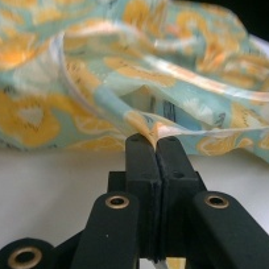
I need to know: is the spot at pixel <12, 131> over 0.1 m from the camera? Answer in JSON.
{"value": true}

Between the spot at pixel <159, 237> and the spot at pixel <15, 179>, which is at greater depth? Answer in JSON.
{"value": "spot at pixel <15, 179>"}

distance camera the spot at pixel <61, 234>
Report lengths in m. Answer in JSON.
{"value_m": 0.173}

Please estimate how far the spot at pixel <15, 179> lies from the spot at pixel <61, 234>. Report lengths in m. Answer in JSON.
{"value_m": 0.050}

Quick one: depth of the spot at pixel <102, 162> (m)? Answer in JSON.
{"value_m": 0.217}

Give me the depth of the spot at pixel <19, 248>. Report lengths in m. Answer in JSON.
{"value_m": 0.056}

Estimate the camera's range to the spot at pixel <148, 207>. Report lengths in m. Answer in JSON.
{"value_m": 0.080}

I'd like to know the distance between the spot at pixel <12, 131> and the spot at pixel <102, 162>. Report lengths in m. Answer in JSON.
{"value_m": 0.073}

